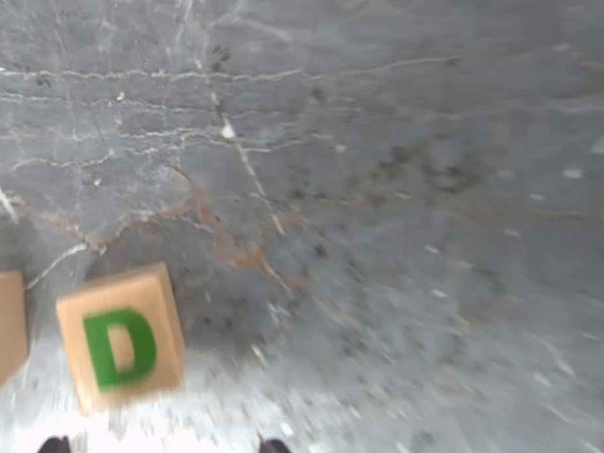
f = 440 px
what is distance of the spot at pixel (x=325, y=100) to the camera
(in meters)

0.147 m or so.

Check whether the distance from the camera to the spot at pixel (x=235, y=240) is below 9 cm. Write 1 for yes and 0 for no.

0

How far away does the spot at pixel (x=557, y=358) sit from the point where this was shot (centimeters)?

I'd say 16.9 cm.

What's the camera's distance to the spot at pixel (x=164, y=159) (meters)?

It's about 0.136 m away.

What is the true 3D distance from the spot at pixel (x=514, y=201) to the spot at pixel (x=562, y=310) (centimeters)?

Straight line: 3.5 cm.

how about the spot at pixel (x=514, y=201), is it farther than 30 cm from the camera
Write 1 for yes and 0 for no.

0

